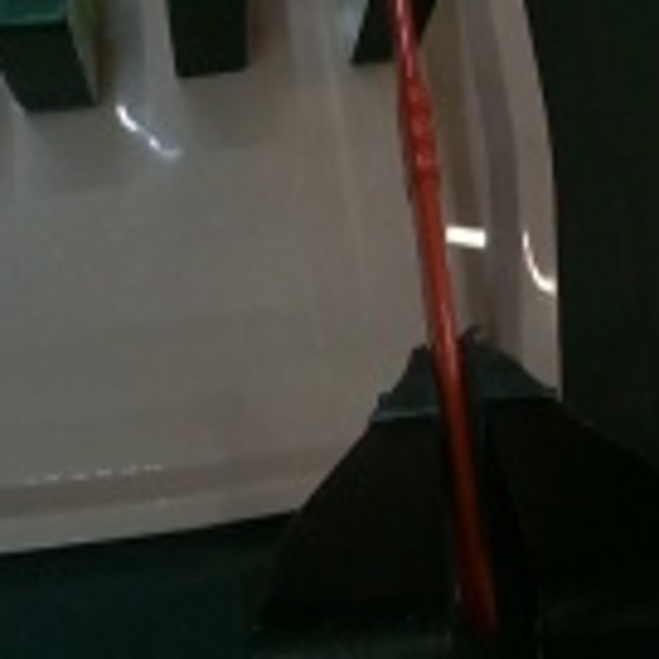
The z-distance from the camera to pixel [133, 220] is 0.22 m.
Measured from the camera, pixel [448, 89] is 0.23 m away.
The distance between the lens and pixel [380, 220] is 0.23 m.
Pixel [448, 89] and pixel [133, 220] are 0.10 m apart.
From the look of it, pixel [181, 617] is 0.21 m from the camera.
In camera coordinates, pixel [491, 205] has a depth of 0.23 m.
Between pixel [491, 205] and pixel [380, 220], the distance is 0.03 m.
The camera sees pixel [404, 259] at a depth of 0.23 m.
